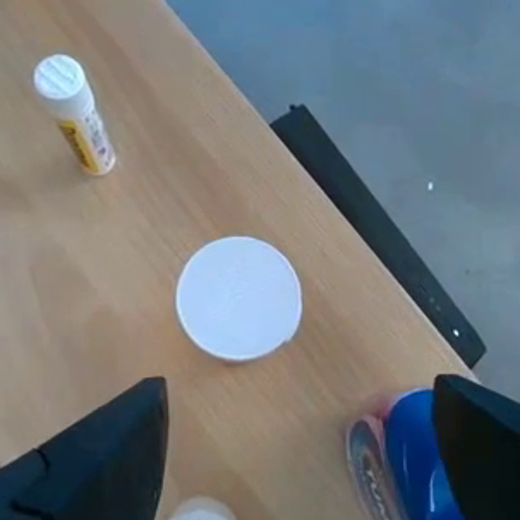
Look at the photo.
Euclidean distance the white-capped bottle @ (237,301) to the blue bottle @ (421,496):
8.9 centimeters
measured depth of the blue bottle @ (421,496):
17.1 centimeters
true width of the white-capped bottle @ (237,301):
4.6 centimeters
the white-capped bottle @ (237,301) z-depth:
20.1 centimeters
